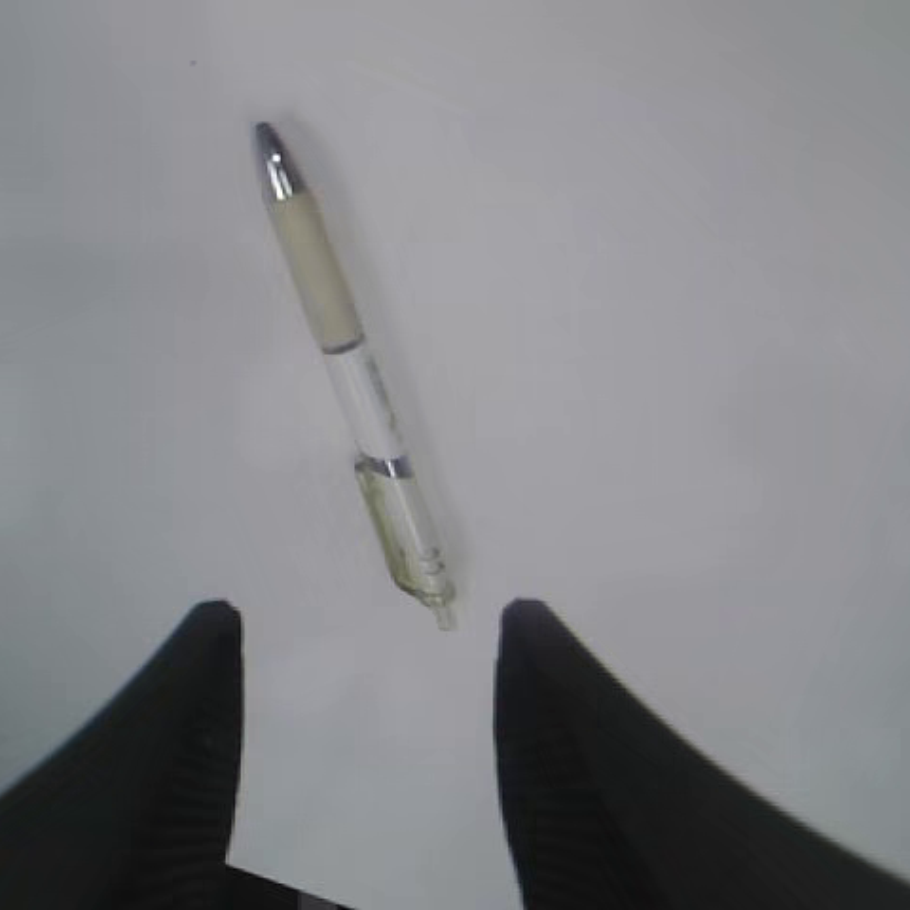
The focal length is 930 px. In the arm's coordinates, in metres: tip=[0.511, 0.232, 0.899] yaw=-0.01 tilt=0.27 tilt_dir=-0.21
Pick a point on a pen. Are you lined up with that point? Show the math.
Pen: at (349, 370)
Spot straight below the gripper: (233, 349)
Offset right in the picture ≈ 0.028 m
Offset up in the picture ≈ -0.005 m
Picture right, in the arm's axes = (cos(yaw), sin(yaw)) = (cos(-0.01), sin(-0.01)) = (1.000, -0.010)
Picture up, in the arm's axes = (-sin(yaw), cos(yaw)) = (0.010, 1.000)
Move = offset right × picture right + offset up × picture up = 0.028 × (1.000, -0.010) + (-0.005) × (0.010, 1.000) = (0.028, -0.005) m
New position = tip + move = (0.511, 0.232) + (0.028, -0.005) = (0.539, 0.227) m
Length of the move = √(0.028² + (-0.005)²) = 0.028 m
Lined up (within 0.02 m)? 0.028 ≥ 0.02, so no
